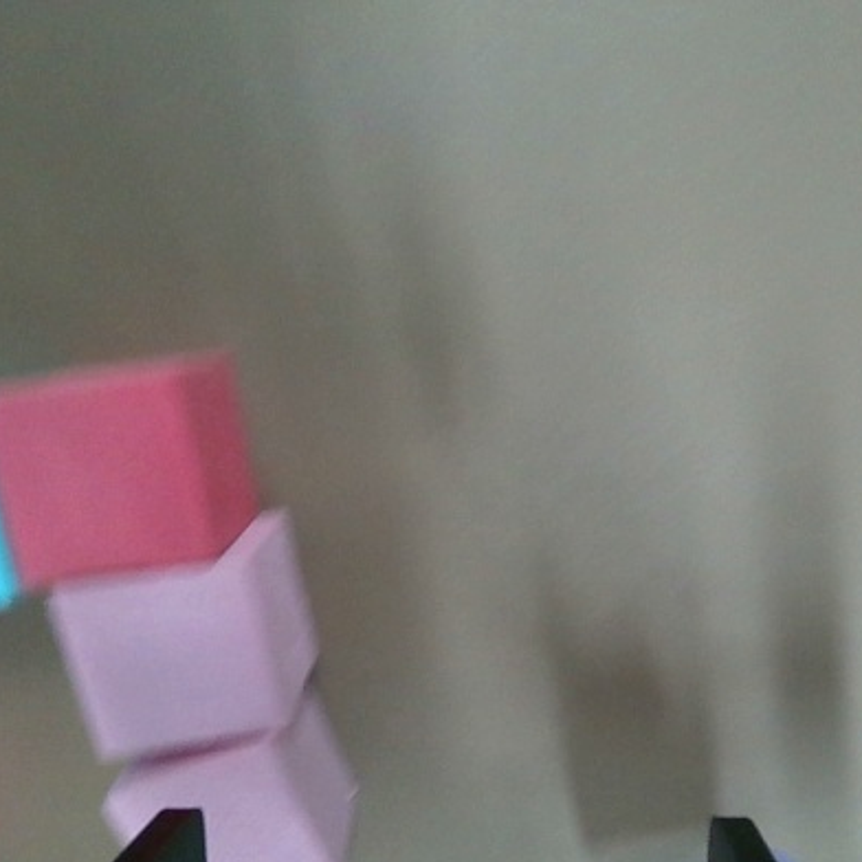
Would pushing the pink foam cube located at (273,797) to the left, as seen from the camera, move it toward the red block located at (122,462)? yes
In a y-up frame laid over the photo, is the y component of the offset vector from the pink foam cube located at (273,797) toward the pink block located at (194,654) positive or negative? positive
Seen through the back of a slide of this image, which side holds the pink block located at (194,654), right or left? right
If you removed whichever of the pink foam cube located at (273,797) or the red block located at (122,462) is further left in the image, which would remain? the pink foam cube
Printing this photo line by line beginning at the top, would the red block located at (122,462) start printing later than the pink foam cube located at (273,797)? no
